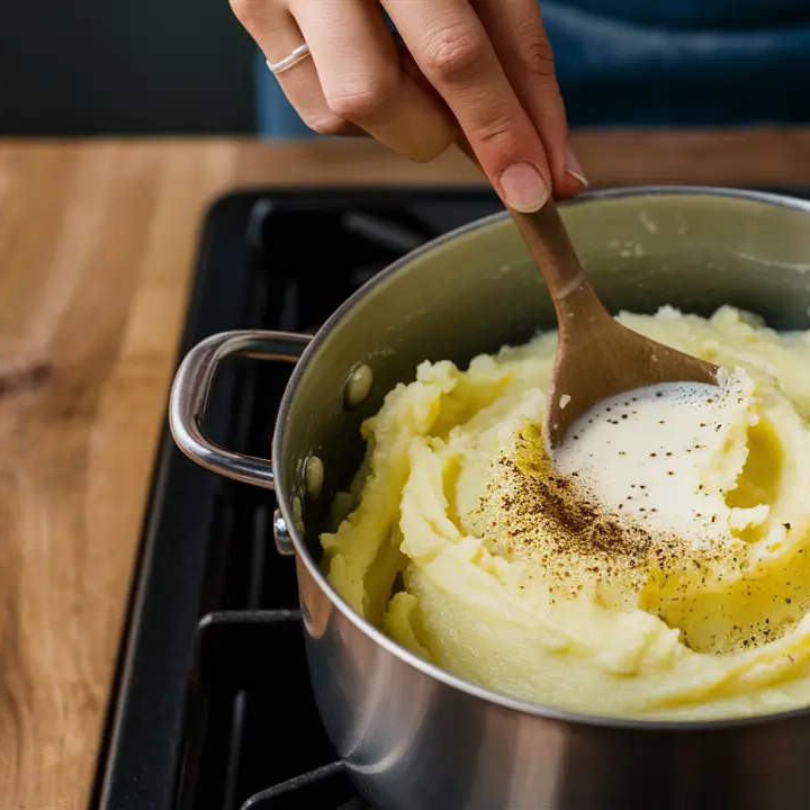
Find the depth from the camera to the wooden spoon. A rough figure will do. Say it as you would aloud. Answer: sixty-seven centimetres
